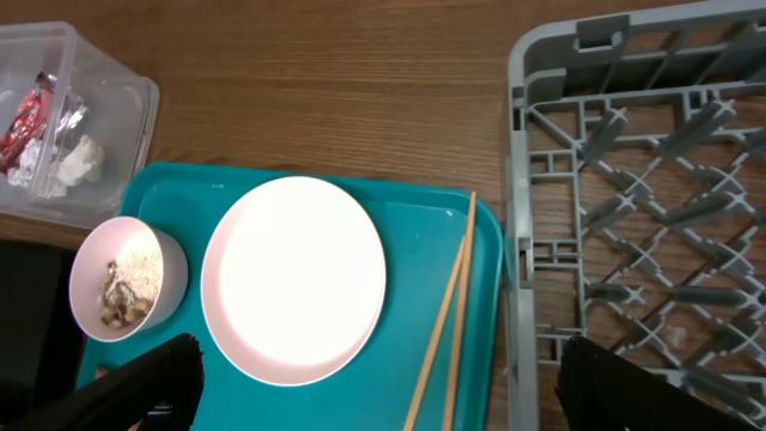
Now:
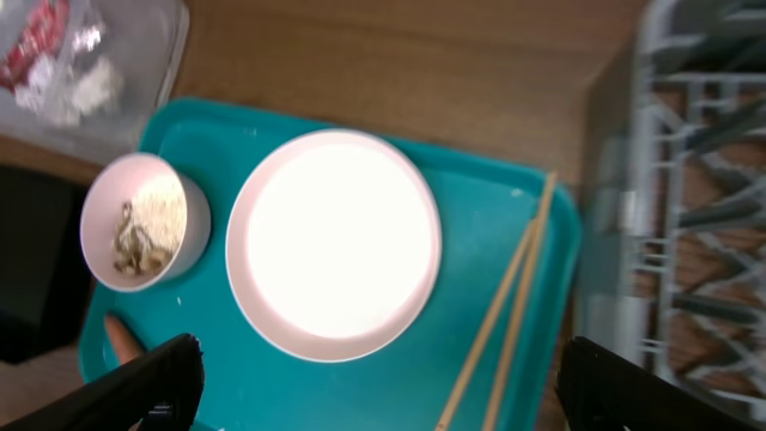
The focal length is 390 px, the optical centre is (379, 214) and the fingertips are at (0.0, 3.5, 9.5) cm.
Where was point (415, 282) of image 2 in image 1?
[368, 304]
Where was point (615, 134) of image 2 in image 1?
[507, 156]
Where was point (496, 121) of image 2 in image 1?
[425, 152]
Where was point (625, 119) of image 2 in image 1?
[508, 142]
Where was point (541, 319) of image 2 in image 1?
[480, 323]
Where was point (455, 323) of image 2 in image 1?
[408, 337]
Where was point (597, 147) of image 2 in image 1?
[504, 167]
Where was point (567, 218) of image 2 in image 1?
[494, 229]
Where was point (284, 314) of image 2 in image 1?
[257, 347]
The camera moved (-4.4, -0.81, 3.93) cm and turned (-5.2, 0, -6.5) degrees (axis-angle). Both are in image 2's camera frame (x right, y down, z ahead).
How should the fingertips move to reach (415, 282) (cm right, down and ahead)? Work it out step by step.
Match in image 1: (368, 304)
Lens distortion: small
Corrected for the turn = (368, 304) rotated by (5.2, 0, 6.5) degrees = (360, 266)
Disparity in x = 360 - 415 = -55 px
Pixels from centre = 360 - 379 = -19 px
Depth = (focal length × move right - pixels from centre × move ahead) / disparity = (390 × (-4.4) - (-19) × 3.93) / (-55) = (-1716 - (-74.67)) / (-55) = -1641.33 / (-55) = 29.8 cm
Right of the camera = (x - centre x) × depth / focal length = (415 - 379) × 29.8 / 390 = 2.8 cm
Down from the camera = (y - centre y) × depth / focal length = (282 - 214) × 29.8 / 390 = 5.2 cm
Offset = (right, down, depth) - fingertips = (2.8, 5.2, 29.8) - (0.0, 3.5, 9.5) = (2.8, 1.7, 20.3) cm
Between the fingers? no
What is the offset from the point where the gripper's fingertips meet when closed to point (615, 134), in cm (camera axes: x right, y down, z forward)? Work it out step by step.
Match in image 1: (507, 156)
Lens distortion: small
Corrected for the turn = (507, 156) rotated by (5.2, 0, 6.5) degrees = (517, 135)
Disparity in x = 517 - 615 = -98 px
Pixels from centre = 517 - 379 = 138 px
Depth = (focal length × move right - pixels from centre × move ahead) / disparity = (390 × (-4.4) - 138 × 3.93) / (-98) = (-1716 - 542.34) / (-98) = -2258.34 / (-98) = 23.0 cm
Right of the camera ≈ 14.1 cm
Down from the camera ≈ -4.8 cm
Offset = (right, down, depth) - fingertips = (14.1, -4.8, 23.0) - (0.0, 3.5, 9.5) = (14.1, -8.3, 13.5) cm
Between the fingers? no
